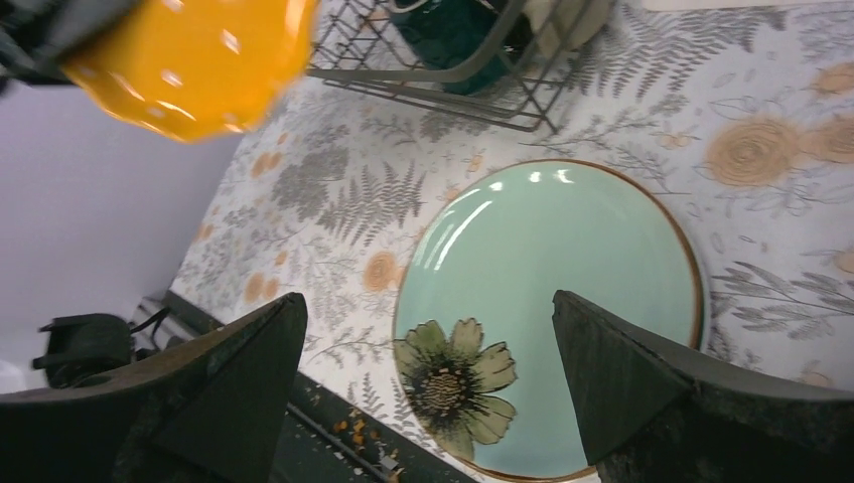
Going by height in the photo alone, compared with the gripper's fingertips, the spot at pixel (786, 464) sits lower.
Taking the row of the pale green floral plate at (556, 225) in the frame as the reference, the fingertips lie below it.
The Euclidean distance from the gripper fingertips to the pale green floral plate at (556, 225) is 17.1 centimetres.
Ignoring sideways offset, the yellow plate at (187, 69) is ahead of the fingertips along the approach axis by 18.2 centimetres.
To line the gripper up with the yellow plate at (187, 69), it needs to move 15.6 centimetres left.
